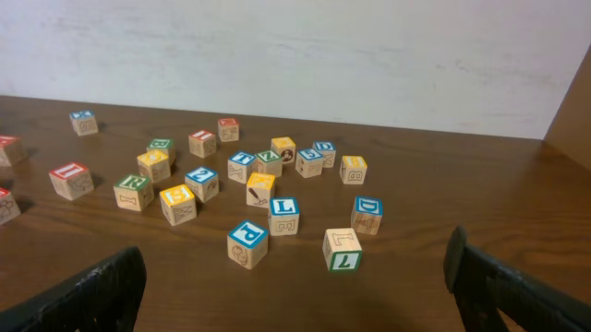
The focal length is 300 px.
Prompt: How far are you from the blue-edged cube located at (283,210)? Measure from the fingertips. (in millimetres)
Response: Approximately 229 millimetres

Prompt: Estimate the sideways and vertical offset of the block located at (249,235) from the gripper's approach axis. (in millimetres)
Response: Left 42 millimetres and down 109 millimetres

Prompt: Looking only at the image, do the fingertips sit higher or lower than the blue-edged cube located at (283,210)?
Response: Lower

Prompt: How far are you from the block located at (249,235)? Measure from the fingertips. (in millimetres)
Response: Approximately 198 millimetres

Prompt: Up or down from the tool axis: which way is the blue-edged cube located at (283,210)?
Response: Down

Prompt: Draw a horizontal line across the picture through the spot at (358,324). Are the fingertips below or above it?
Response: Above

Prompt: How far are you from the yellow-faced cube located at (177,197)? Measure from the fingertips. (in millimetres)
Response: Approximately 267 millimetres

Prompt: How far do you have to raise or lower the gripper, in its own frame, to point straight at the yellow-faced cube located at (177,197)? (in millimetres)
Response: Down 99 millimetres

